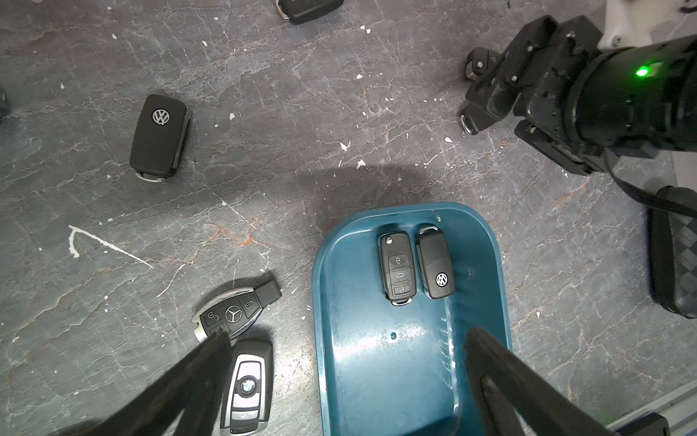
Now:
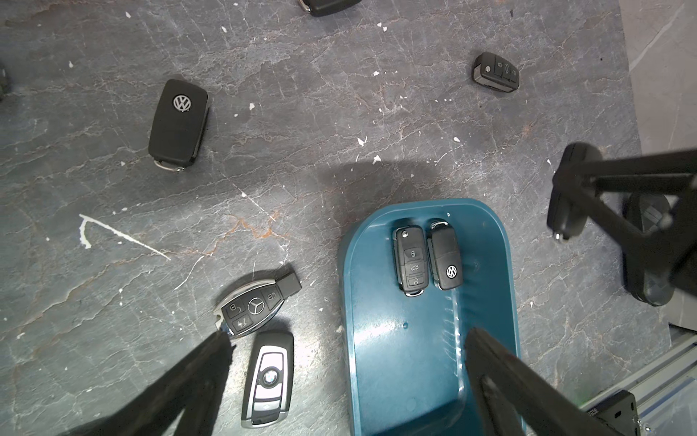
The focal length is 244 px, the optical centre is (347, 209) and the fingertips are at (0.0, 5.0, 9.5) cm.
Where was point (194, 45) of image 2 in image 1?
[175, 60]
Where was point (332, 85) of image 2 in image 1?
[313, 91]
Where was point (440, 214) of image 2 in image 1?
[429, 219]
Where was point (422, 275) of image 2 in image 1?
[408, 284]
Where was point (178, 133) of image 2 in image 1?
[157, 145]
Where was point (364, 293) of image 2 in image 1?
[348, 302]
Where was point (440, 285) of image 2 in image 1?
[429, 294]
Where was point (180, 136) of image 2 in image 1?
[160, 149]
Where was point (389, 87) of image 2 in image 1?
[373, 89]
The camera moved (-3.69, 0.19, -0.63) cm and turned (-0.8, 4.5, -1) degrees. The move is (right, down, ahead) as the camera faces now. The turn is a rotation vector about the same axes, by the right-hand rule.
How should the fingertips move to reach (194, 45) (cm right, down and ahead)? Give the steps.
Same point in image 1: (175, 60)
Lens distortion: small
Corrected for the turn = (175, 60) rotated by (0.8, -4.5, 1) degrees = (146, 42)
Shift in x = 146 - 194 = -48 px
Pixels from centre = 146 - 347 = -201 px
Depth = (focal length × move right - pixels from centre × move ahead) / shift = (244 × (-3.69) - (-201) × (-0.63)) / (-48) = (-900.36 - 126.63) / (-48) = -1026.99 / (-48) = 21.4 cm
Right of the camera ≈ -13.5 cm
Down from the camera ≈ -13.4 cm
From the fingertips = (right, down, depth) - fingertips = (-13.5, -13.4, 21.4) - (0.0, 5.0, 9.5) = (-13.5, -18.4, 11.9) cm
Between the fingers? no
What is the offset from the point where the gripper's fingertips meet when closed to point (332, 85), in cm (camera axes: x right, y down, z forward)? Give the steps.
Same point in image 1: (313, 91)
Lens distortion: small
Corrected for the turn = (313, 91) rotated by (0.8, -4.5, 1) degrees = (295, 84)
Shift in x = 295 - 332 = -37 px
Pixels from centre = 295 - 347 = -52 px
Depth = (focal length × move right - pixels from centre × move ahead) / shift = (244 × (-3.69) - (-52) × (-0.63)) / (-37) = (-900.36 - 32.76) / (-37) = -933.12 / (-37) = 25.2 cm
Right of the camera ≈ -1.5 cm
Down from the camera ≈ -11.9 cm
From the fingertips = (right, down, depth) - fingertips = (-1.5, -11.9, 25.2) - (0.0, 5.0, 9.5) = (-1.5, -16.9, 15.7) cm
Between the fingers? no
